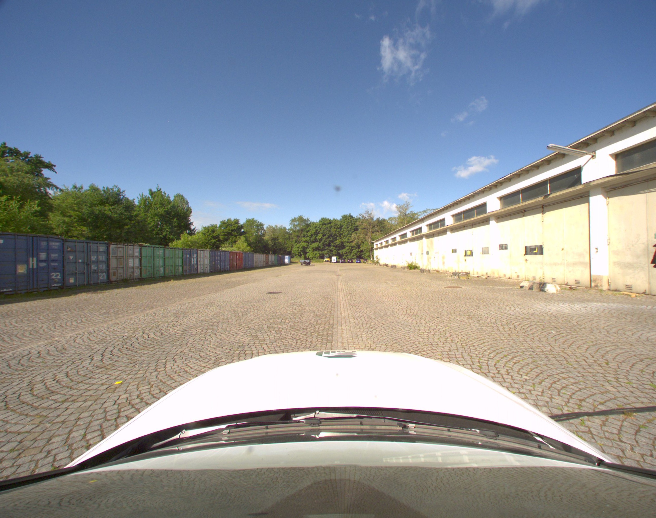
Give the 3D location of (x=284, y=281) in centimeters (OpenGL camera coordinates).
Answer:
(-336, -165, -1728)

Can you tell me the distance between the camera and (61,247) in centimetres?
1234

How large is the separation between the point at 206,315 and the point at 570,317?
875 centimetres

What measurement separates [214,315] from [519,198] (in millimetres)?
15503

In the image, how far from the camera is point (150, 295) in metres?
10.5

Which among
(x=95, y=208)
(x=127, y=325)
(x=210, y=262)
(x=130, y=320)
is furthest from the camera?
(x=95, y=208)

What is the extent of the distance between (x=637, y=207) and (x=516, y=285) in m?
4.48

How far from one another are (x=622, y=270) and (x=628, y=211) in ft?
6.40

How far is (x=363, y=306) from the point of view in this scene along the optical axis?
7.75 m

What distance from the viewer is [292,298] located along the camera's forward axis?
9.32 m

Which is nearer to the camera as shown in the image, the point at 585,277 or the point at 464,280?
the point at 585,277

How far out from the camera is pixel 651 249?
762 centimetres

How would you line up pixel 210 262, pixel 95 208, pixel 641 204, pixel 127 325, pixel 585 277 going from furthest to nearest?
pixel 95 208
pixel 210 262
pixel 585 277
pixel 641 204
pixel 127 325

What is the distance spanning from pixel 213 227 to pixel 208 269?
53.0 meters

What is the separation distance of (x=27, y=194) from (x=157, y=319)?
38658 mm

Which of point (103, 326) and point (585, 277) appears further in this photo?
point (585, 277)

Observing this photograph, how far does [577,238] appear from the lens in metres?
9.93

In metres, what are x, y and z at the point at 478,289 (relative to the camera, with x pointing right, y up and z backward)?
(5.98, -1.30, -10.05)

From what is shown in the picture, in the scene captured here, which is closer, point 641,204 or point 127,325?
point 127,325

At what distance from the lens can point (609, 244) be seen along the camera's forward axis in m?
8.77

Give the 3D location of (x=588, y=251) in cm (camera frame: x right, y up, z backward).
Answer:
(994, 24, -955)

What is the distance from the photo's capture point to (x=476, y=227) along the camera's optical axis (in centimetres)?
1718

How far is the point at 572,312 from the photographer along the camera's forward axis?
19.1 ft
